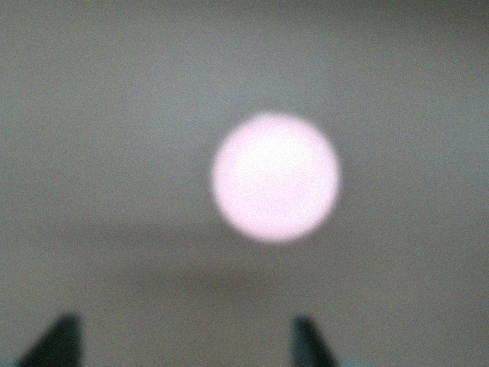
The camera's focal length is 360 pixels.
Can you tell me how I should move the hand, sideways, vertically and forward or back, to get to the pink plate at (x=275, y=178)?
11.5 cm right, 4.2 cm up and 42.2 cm forward.
